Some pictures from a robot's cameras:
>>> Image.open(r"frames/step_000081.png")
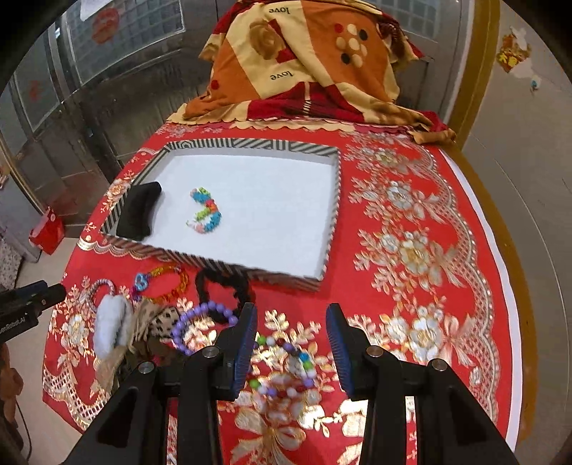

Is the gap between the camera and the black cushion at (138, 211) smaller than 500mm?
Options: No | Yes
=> Yes
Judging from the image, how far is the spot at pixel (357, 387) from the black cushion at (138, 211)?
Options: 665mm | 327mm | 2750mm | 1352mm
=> 327mm
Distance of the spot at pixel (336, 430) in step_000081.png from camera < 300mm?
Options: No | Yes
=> Yes
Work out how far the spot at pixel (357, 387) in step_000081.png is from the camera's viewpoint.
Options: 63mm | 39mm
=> 63mm
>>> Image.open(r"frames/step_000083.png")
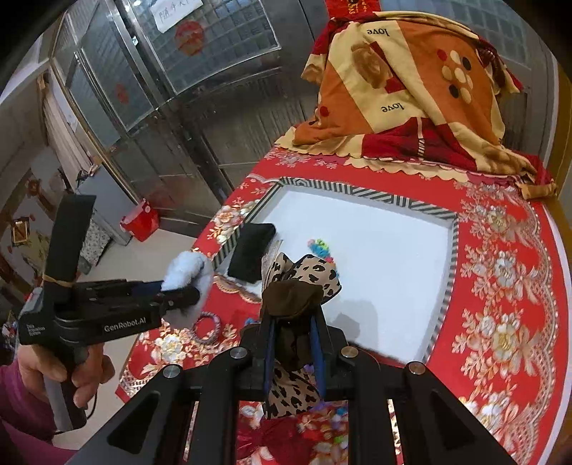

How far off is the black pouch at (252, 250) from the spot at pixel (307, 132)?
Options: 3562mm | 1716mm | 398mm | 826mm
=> 398mm
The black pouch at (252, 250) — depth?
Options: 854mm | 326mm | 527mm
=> 326mm
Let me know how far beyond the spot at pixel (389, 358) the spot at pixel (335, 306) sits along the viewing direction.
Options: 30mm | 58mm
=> 58mm
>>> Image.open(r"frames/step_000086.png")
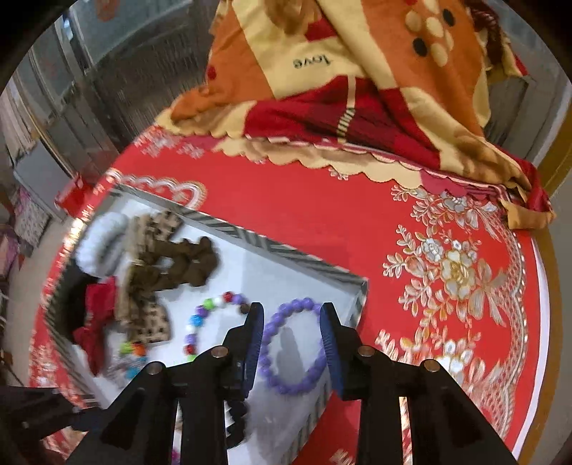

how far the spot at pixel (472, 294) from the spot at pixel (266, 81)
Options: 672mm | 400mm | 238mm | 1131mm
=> 400mm
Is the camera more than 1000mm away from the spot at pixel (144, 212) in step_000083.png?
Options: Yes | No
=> Yes
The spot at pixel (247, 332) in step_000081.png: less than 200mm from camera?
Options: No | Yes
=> Yes
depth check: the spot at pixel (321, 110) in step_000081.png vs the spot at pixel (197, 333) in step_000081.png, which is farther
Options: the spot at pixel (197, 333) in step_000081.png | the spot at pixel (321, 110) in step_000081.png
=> the spot at pixel (321, 110) in step_000081.png
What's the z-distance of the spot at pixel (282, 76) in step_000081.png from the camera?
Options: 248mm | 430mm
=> 430mm
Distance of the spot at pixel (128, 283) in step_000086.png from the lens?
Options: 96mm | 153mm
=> 153mm
